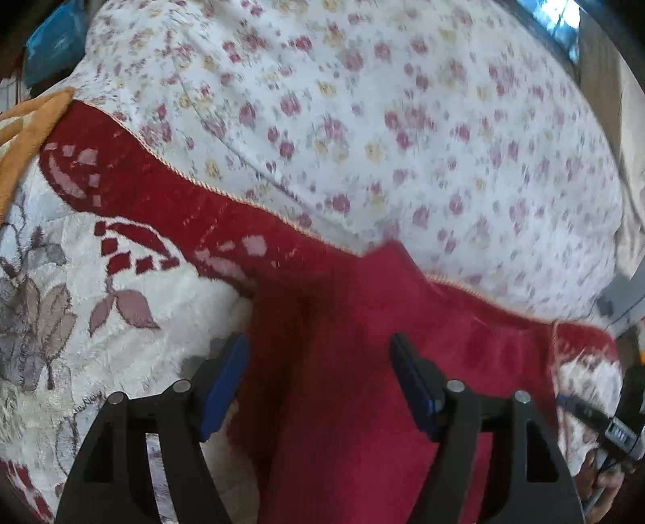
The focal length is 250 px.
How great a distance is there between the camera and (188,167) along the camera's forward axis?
281mm

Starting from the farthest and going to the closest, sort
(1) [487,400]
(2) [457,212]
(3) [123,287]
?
1. (2) [457,212]
2. (3) [123,287]
3. (1) [487,400]

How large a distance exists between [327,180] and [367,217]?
7.1 centimetres

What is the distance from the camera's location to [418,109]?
0.262m

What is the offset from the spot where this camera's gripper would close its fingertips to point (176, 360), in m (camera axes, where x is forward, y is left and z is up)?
(0.017, 0.102, -0.031)

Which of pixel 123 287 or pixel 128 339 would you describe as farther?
pixel 123 287

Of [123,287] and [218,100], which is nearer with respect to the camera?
[123,287]

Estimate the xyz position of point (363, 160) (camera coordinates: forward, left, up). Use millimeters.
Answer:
(286, -56, 137)

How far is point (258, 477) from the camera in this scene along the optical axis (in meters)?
0.121

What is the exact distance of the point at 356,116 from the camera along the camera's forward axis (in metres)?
0.270

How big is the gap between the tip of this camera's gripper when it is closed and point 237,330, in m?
0.091

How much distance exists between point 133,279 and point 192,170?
6.75 inches

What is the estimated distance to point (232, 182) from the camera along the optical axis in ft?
0.972

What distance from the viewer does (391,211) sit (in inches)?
12.24

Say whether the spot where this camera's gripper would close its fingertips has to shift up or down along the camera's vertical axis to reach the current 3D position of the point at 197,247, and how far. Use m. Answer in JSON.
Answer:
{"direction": "up", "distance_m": 0.059}

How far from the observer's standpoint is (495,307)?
1.240 ft

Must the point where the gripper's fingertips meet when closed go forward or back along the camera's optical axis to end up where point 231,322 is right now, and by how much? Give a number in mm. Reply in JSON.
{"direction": "forward", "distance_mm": 63}

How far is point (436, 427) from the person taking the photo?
61 millimetres

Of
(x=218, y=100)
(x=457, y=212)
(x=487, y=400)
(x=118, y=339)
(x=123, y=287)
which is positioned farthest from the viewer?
(x=457, y=212)

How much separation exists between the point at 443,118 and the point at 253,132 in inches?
10.05

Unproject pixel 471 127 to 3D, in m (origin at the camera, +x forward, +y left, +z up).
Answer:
(0.265, -0.222, 0.208)

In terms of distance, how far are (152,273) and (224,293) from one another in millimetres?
83

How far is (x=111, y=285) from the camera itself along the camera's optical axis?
17.7 cm

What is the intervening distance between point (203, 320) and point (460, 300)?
36.2 centimetres

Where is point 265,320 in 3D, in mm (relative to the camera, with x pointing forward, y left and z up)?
(181, 41, -38)

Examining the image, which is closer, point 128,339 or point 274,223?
point 128,339

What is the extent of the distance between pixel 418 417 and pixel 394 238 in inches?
11.15
